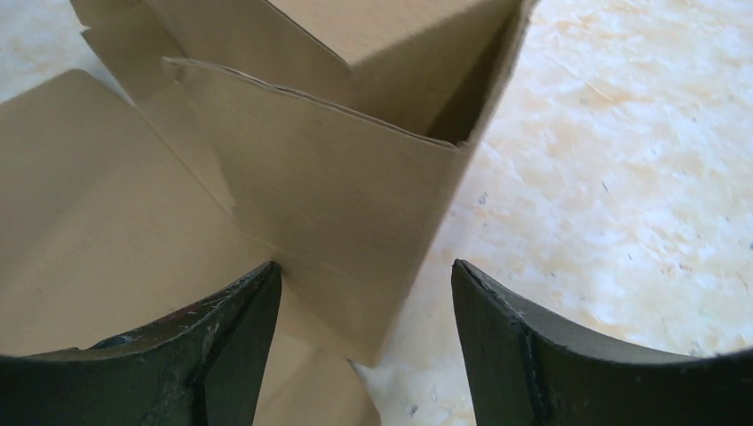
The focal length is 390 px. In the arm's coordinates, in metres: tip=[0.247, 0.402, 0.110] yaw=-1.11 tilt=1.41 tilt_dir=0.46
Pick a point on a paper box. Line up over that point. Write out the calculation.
Paper box: at (123, 244)
Spot straight below the gripper: (370, 330)
Gap right in the picture: about -0.166 m
Gap up in the picture: about 0.055 m
Picture right, in the arm's axes = (cos(yaw), sin(yaw)) = (cos(-1.11), sin(-1.11)) = (0.445, -0.896)
Picture up, in the arm's axes = (-sin(yaw), cos(yaw)) = (0.896, 0.445)
Move = gap right * picture right + gap up * picture up = -0.166 * (0.445, -0.896) + 0.055 * (0.896, 0.445) = (-0.025, 0.173) m
Target = tip + move = (0.247, 0.402) + (-0.025, 0.173) = (0.222, 0.575) m
Length of the move = sqrt((-0.025)^2 + 0.173^2) = 0.175 m
Lined up before the move (within 0.02 m)? 0.175 >= 0.02, so no
